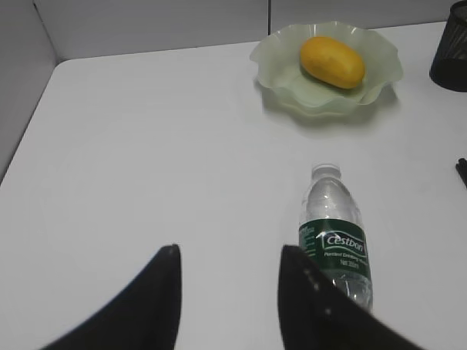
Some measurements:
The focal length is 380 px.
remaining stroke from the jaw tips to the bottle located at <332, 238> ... 19.3 centimetres.
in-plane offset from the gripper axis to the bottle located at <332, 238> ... Right by 9.6 centimetres and down by 10.4 centimetres.
